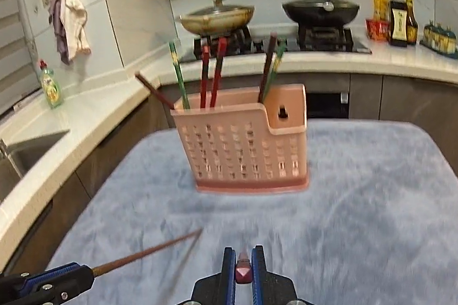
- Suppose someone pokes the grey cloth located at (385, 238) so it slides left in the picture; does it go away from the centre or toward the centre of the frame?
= toward the centre
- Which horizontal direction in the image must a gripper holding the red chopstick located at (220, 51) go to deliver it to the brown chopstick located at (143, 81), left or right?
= left
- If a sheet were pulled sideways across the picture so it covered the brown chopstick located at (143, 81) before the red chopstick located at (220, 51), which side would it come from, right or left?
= left
